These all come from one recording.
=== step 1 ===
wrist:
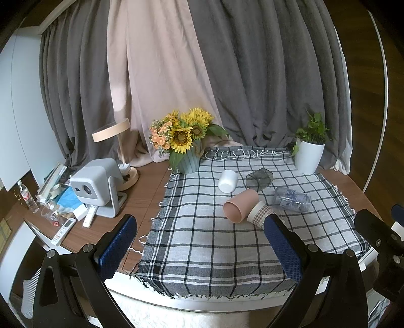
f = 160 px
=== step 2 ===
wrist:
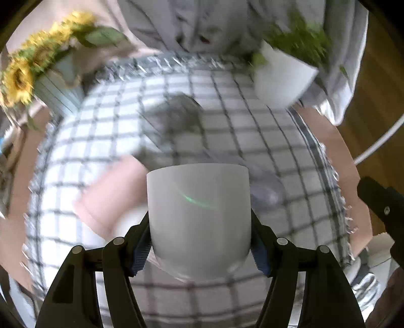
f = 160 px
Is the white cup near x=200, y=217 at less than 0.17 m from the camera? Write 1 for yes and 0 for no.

1

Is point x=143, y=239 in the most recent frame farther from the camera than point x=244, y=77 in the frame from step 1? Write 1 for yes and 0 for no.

0

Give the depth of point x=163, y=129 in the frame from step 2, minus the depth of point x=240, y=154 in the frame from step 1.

-0.48 m

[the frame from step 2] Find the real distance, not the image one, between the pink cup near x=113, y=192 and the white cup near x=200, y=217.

0.13 m

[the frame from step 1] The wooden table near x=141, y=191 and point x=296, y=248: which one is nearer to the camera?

point x=296, y=248

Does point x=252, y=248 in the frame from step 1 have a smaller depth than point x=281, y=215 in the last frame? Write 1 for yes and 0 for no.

0

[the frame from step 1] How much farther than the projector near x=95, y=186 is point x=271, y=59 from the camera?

0.08 m

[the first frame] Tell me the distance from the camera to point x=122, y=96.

0.62 m

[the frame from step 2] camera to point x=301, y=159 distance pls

0.27 m

